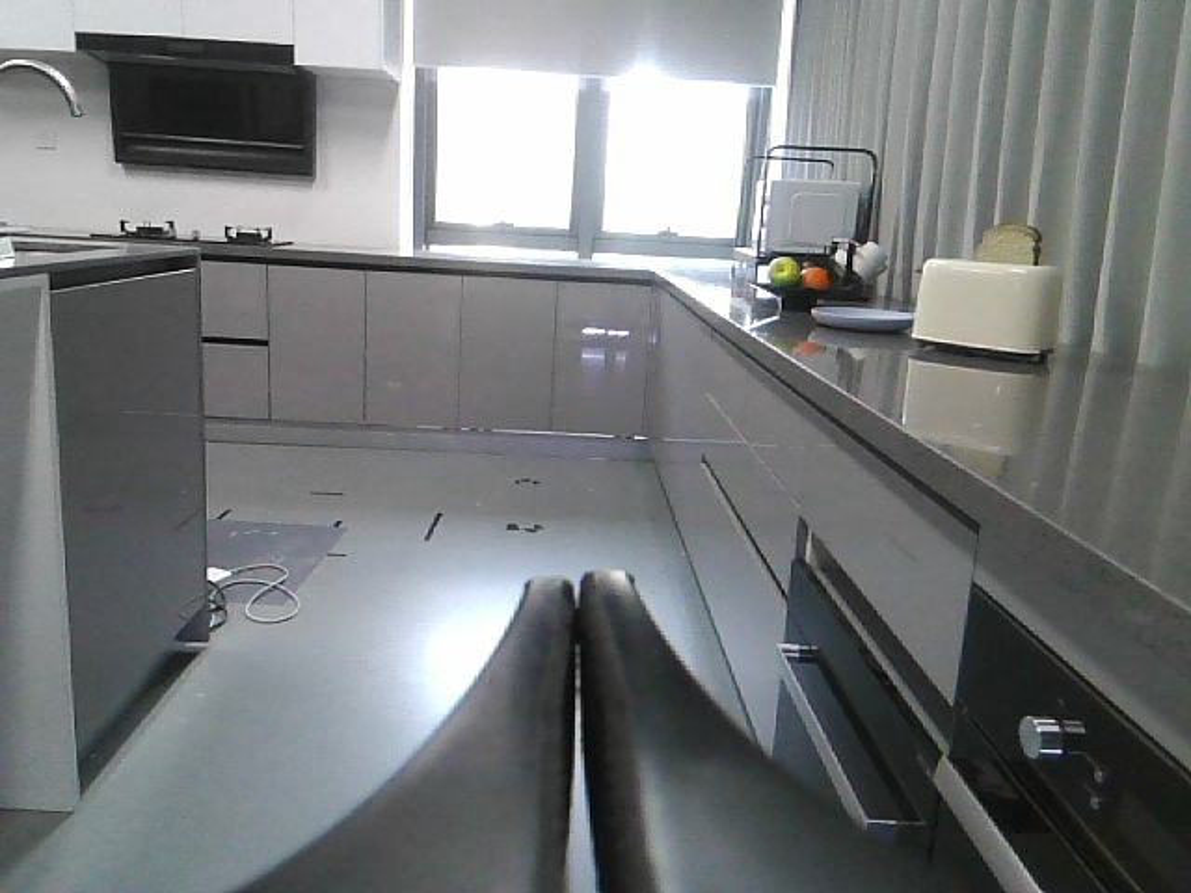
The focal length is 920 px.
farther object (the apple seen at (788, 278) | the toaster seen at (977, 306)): apple
